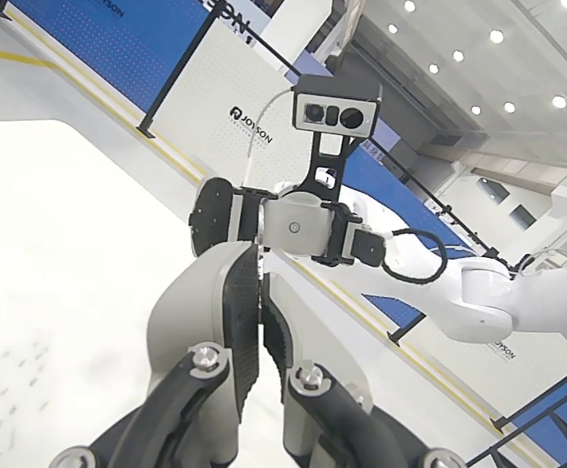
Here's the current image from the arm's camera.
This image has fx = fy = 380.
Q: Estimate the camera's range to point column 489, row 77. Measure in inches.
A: 242.8 inches
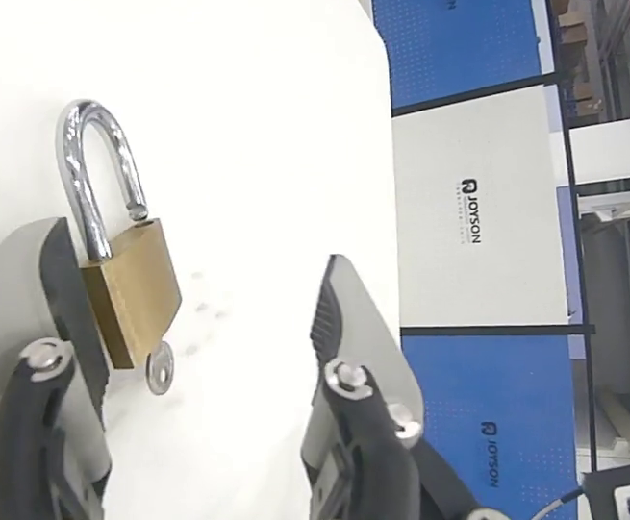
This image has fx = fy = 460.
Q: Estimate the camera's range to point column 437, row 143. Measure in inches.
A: 121.1 inches
